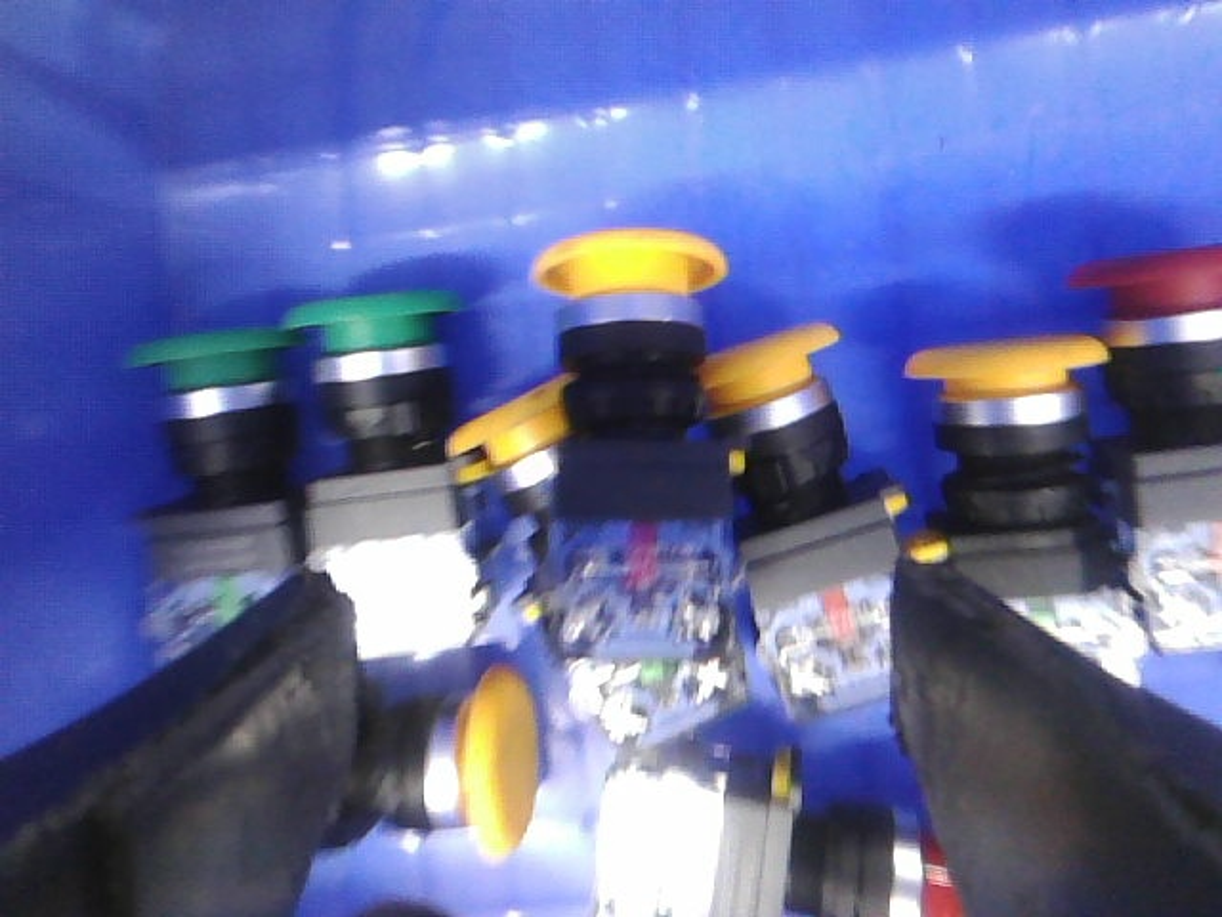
(1) left or right: which way does the yellow button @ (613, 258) go to reach the red cap @ (1156, 285)? Answer in JSON.
Solution: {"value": "right"}
(2) Is the width of the yellow button under 3 cm? Answer in JSON.
Solution: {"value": true}
